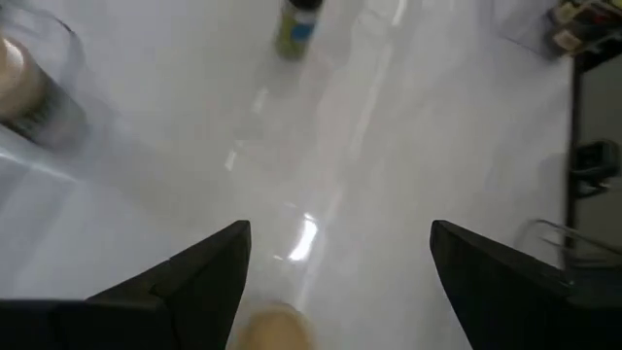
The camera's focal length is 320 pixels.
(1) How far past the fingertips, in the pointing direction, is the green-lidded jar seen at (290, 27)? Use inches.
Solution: 11.0 inches
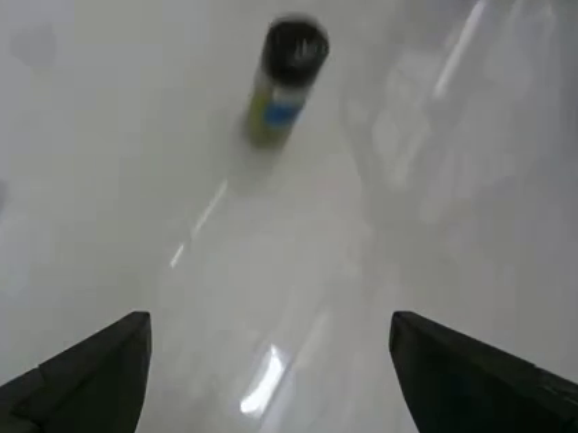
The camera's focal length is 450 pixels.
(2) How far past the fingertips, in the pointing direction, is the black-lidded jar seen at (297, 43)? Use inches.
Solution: 9.2 inches
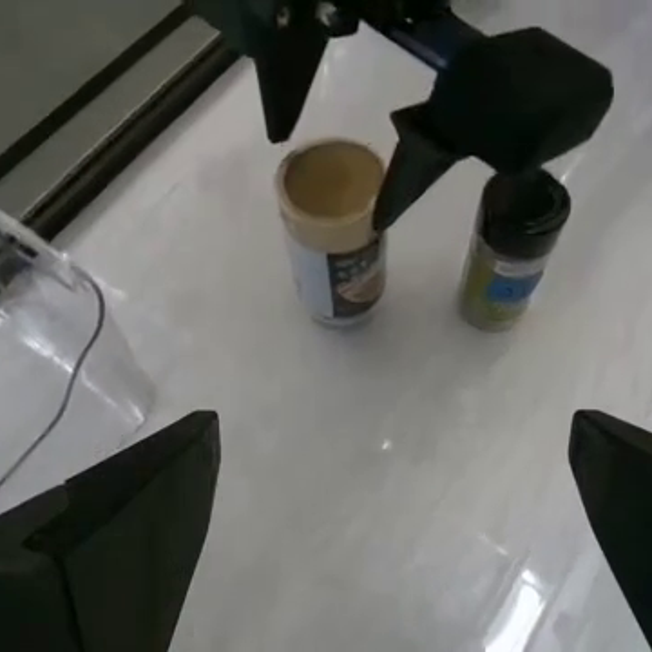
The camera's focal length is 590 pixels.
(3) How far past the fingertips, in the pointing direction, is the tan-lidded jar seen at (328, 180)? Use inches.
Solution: 8.5 inches
